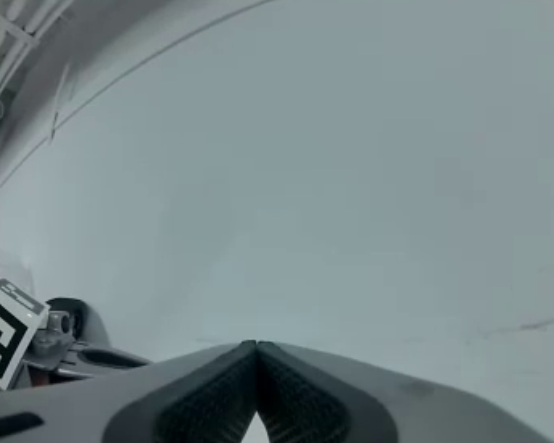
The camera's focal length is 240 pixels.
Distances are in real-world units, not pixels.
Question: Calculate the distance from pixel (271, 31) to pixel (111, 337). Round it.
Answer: 44 inches

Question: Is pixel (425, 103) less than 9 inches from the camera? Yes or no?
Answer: no

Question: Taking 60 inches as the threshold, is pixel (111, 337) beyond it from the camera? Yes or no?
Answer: no

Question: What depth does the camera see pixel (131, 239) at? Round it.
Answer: 27 inches

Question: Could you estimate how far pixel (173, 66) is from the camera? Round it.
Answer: 30 inches

